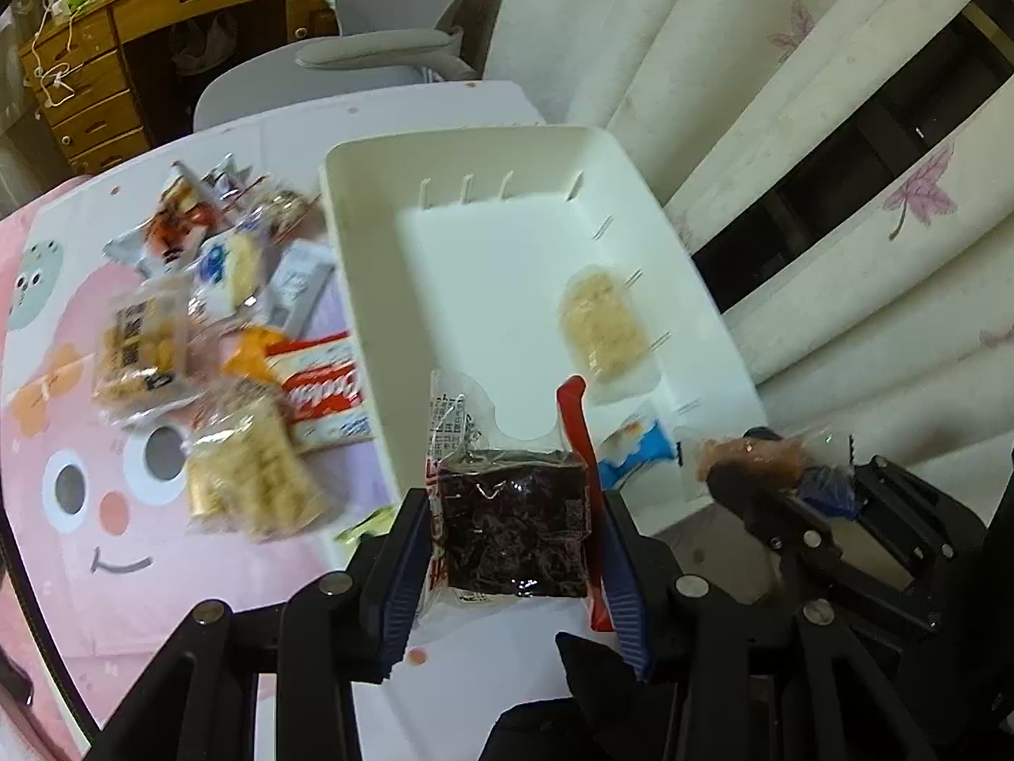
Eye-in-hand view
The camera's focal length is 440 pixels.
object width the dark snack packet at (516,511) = 38 mm.
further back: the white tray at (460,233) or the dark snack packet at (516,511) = The white tray.
